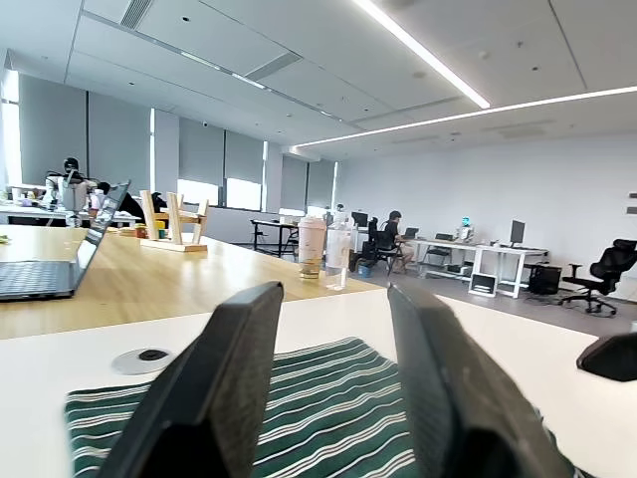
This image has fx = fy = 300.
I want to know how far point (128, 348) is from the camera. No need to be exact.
329 mm
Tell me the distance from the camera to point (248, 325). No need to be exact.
70 mm
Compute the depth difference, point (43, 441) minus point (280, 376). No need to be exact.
-105 mm
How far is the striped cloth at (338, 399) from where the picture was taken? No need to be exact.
277 mm
